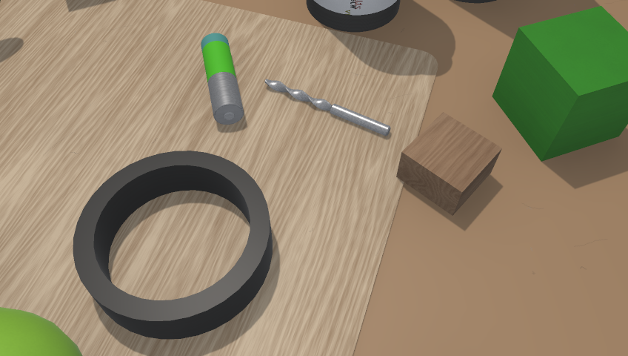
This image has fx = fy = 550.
Input: So how far away from us is the block at (447, 162) in this picture? I need it in mm. A rough figure will do. Leave out the unit.
Output: 297
Input: Camera-to-spot at pixel (267, 242) range? I need it in mm. A rough figure will do. Leave out the unit.
Output: 268
Input: Relative to the camera, is the spot at pixel (478, 299) farther off than the battery at (221, 79)?
Output: no
Input: How far off is the block at (447, 162) from the battery at (221, 79)? I need it in mm. A rough figure will do. Leave out the unit.
Output: 144
Input: Between the spot at pixel (542, 283) and the spot at pixel (101, 228), how far is it? I need it in mm. A rough figure will do. Leave out the unit.
Output: 226
Input: From the viewpoint of this shot, is the spot at pixel (263, 226) under 100 mm away?
Output: no
